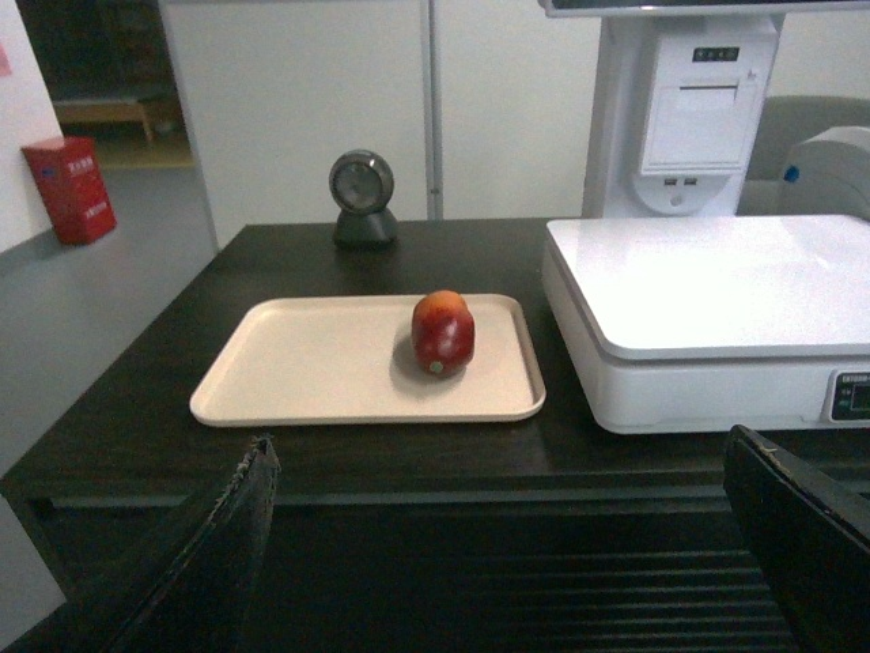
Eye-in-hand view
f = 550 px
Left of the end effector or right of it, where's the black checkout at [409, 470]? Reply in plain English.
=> To reach the black checkout at [409, 470], the hand has to go left.
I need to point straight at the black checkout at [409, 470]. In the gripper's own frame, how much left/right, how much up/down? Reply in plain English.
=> Aligning the claw with the black checkout at [409, 470] in the end effector's frame takes 3.5 centimetres left and 22.4 centimetres down.
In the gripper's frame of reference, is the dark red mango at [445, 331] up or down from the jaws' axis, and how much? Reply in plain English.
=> In the gripper frame, the vertical correction needed to align with the dark red mango at [445, 331] is 17.2 centimetres down.
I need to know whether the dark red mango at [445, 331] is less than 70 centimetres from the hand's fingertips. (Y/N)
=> Y
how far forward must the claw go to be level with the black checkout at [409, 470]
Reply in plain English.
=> Along the gripper's pointing direction, the black checkout at [409, 470] lies ahead of the fingertips by 22.9 centimetres.
